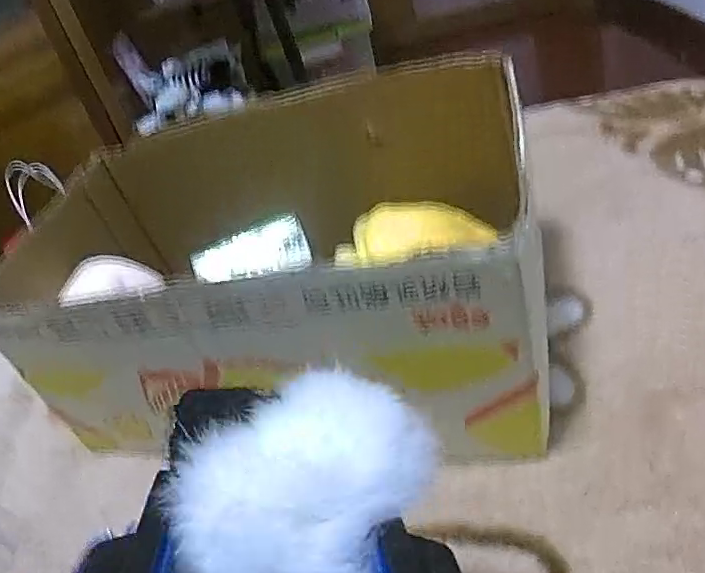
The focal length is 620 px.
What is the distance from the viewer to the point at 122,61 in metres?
1.340

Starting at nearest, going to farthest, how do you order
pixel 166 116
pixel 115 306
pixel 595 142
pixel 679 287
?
pixel 115 306
pixel 679 287
pixel 595 142
pixel 166 116

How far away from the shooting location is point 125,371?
24.4cm

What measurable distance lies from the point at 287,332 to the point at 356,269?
0.131 feet

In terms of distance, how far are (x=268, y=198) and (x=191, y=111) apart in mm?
1037

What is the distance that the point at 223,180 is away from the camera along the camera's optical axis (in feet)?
1.120

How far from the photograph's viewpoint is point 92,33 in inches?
47.77

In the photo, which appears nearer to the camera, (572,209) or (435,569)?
(435,569)

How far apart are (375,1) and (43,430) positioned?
5.896ft

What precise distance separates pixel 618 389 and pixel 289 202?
0.200 m

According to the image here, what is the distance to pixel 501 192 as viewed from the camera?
314 millimetres

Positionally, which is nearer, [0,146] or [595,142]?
[595,142]

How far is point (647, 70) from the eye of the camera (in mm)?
1490

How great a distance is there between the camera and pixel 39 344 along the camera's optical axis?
24.3cm

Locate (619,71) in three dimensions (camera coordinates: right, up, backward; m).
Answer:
(0.743, 0.592, -1.516)

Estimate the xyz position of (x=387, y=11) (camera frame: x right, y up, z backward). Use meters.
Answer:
(0.131, 0.877, -1.840)

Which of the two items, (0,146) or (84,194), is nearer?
(84,194)

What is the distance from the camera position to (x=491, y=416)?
0.721ft

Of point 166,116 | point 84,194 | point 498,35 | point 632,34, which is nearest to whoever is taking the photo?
point 84,194

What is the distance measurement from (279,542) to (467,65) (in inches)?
9.49

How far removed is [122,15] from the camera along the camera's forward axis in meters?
1.357

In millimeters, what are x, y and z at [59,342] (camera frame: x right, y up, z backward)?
(-122, -22, -238)

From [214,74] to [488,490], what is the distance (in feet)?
4.359
